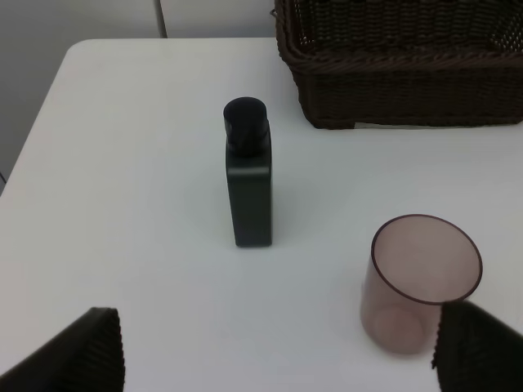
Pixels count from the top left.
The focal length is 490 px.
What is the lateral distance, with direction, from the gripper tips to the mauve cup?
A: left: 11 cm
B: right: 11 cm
B
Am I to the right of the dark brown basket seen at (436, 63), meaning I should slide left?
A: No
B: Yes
A
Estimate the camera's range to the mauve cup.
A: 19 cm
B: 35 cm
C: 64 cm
B
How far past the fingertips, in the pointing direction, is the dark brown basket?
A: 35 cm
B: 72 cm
A
